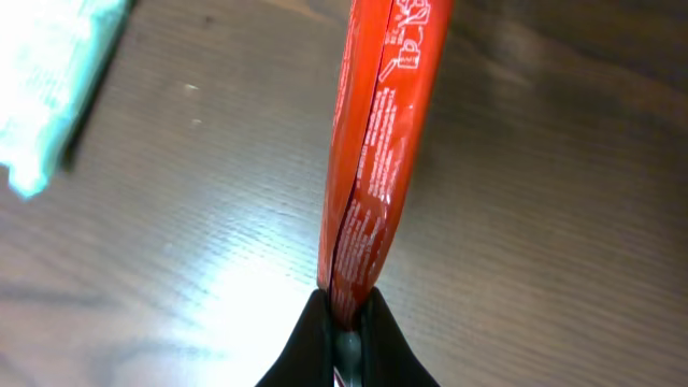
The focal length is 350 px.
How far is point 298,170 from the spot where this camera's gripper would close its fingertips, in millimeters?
96

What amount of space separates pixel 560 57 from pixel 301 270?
0.16 m

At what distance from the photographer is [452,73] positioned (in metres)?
0.16

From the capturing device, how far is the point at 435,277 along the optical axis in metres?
0.17

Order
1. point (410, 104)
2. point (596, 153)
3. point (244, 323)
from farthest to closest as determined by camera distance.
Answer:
point (244, 323) → point (596, 153) → point (410, 104)

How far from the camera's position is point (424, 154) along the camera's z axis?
169mm

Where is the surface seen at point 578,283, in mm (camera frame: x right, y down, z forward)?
(113, 43, 164)

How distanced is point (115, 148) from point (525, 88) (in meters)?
0.21

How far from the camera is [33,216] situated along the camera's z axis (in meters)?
0.20

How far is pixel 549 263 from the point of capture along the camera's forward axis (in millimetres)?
165

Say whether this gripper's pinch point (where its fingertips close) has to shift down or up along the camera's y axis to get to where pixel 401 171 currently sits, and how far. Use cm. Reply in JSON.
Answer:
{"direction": "up", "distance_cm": 3.9}

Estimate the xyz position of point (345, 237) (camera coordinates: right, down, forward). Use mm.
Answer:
(1, 10, 79)

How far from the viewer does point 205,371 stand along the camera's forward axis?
0.623ft

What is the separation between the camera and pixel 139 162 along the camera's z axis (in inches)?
7.31

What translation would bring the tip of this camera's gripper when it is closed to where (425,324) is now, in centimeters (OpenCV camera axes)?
(4.2, 3.1, 8.0)

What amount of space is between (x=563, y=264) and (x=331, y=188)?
14.1 cm

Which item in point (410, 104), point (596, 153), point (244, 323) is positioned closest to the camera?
point (410, 104)

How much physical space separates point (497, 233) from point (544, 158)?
1.63 inches

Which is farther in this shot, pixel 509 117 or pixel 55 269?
pixel 55 269

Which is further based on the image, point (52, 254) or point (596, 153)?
point (52, 254)

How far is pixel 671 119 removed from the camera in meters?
0.15

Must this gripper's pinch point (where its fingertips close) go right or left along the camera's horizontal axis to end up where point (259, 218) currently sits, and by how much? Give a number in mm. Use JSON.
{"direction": "left", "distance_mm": 42}

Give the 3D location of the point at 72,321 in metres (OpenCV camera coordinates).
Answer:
(-0.153, 0.074, 0.197)

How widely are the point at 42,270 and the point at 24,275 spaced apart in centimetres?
1.2

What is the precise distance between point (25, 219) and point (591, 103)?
302mm

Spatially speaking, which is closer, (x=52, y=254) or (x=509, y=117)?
(x=509, y=117)

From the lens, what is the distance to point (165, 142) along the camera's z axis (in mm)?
183
